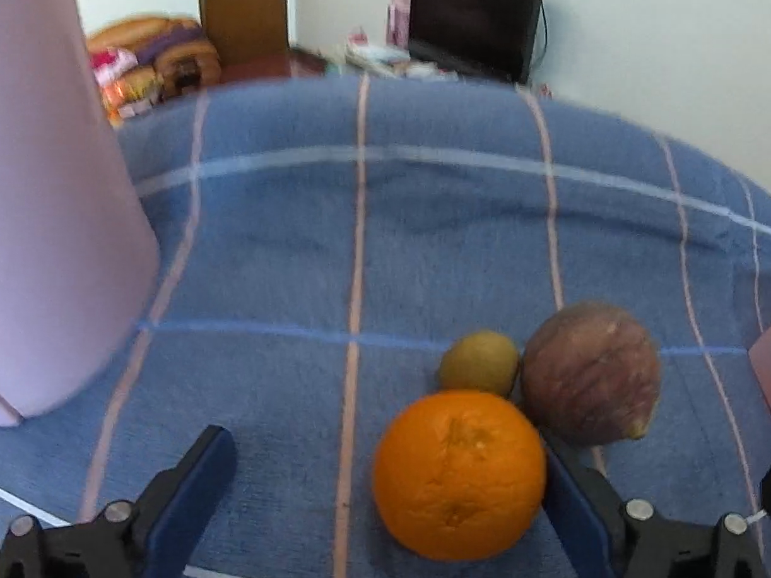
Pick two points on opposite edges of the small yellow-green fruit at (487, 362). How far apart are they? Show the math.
Physical size ≈ 2.6 cm
Opposite edges: (442, 357), (519, 366)
Apparent size = √((519 − 442)² + (366 − 357)²) = 78 px
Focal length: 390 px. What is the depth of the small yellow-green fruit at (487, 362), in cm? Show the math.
Distance = focal length × physical size ÷ apparent size = 390 × 2.6 ÷ 78 = 13.0 cm
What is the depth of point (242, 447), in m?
0.117
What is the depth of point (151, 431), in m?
0.118
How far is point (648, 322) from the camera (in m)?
0.158
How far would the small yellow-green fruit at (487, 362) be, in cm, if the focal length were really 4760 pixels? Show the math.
Distance = focal length × physical size ÷ apparent size = 4760 × 2.6 ÷ 78 = 158.7 cm
